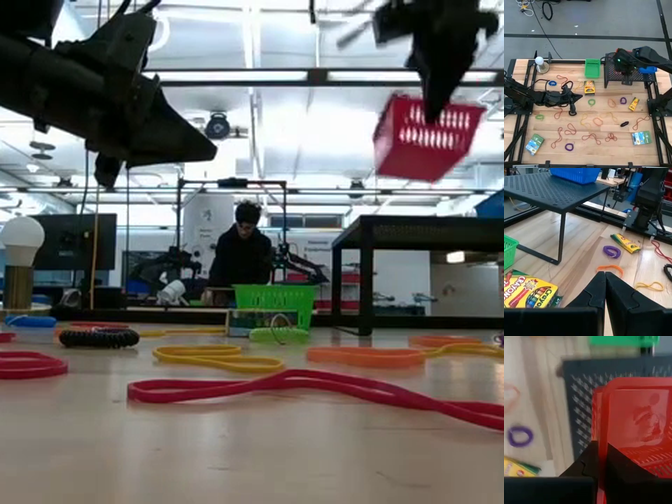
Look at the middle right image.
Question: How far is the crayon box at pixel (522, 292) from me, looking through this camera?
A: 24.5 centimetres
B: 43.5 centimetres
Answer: A

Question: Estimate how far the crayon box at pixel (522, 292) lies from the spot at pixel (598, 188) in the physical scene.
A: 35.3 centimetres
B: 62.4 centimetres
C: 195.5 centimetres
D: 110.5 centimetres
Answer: A

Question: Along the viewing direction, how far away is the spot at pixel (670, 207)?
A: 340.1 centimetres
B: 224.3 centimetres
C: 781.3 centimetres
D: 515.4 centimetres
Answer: A

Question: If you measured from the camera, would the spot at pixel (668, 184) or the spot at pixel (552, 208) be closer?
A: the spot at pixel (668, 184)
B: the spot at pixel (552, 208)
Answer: B

